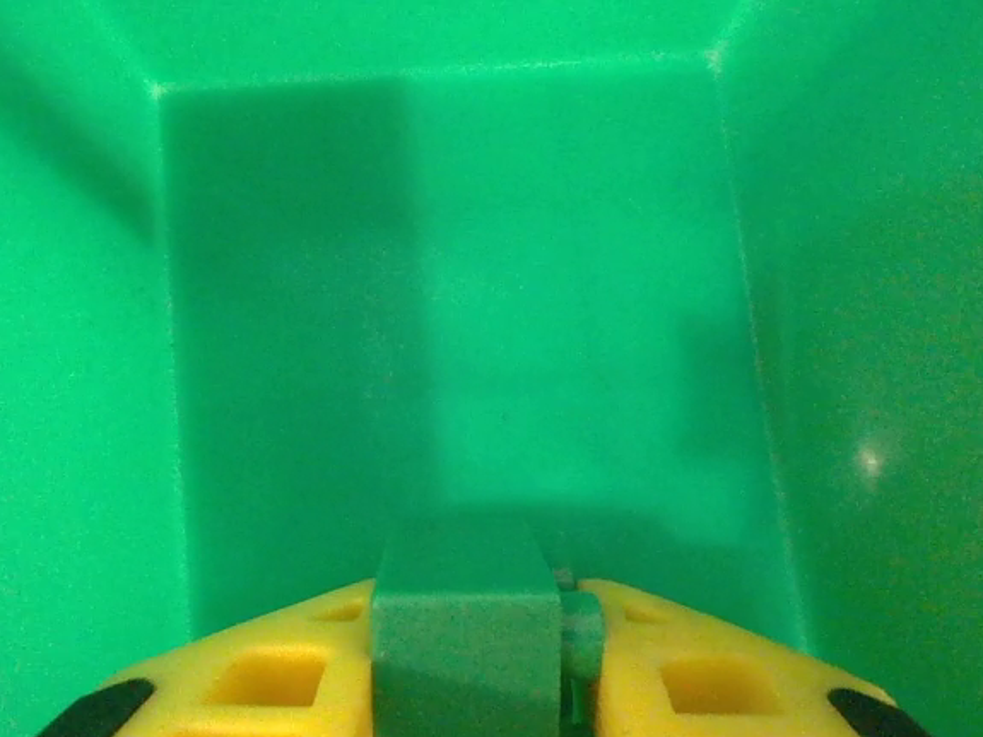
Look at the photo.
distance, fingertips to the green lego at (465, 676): 2.5 cm
